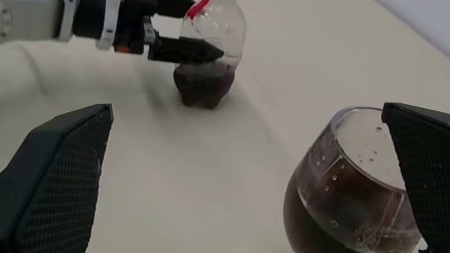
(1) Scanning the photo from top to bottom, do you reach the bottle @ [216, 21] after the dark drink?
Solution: No
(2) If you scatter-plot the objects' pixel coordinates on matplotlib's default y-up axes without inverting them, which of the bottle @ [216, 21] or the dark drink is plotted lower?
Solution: The bottle
